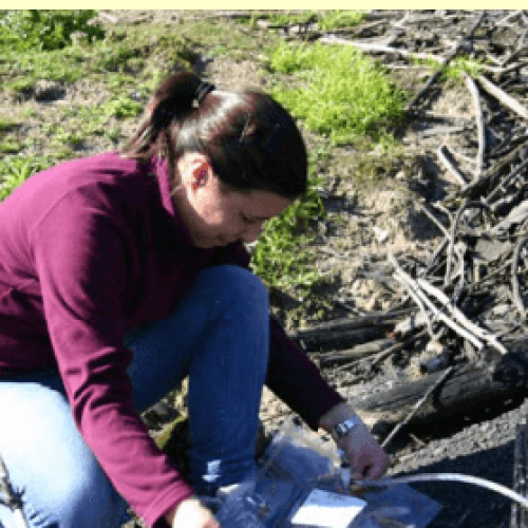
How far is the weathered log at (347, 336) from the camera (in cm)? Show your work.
Opposite edges: (292, 337), (391, 329)
Physical span ≈ 42.2 cm
Span in the image = √((391 - 292)² + (337 - 329)²) = 99 px
Focal length ≈ 830 px
Depth = focal length × physical span / span in the image = 830 × 42.2 / 99 = 353.8 cm
